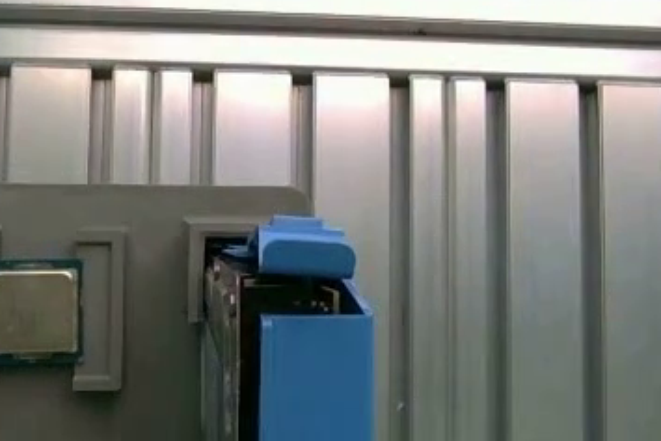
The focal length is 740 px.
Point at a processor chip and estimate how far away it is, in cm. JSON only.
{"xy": [30, 296], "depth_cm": 26.0}
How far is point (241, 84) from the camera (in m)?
0.29
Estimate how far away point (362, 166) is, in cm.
29.2
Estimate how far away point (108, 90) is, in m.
0.29
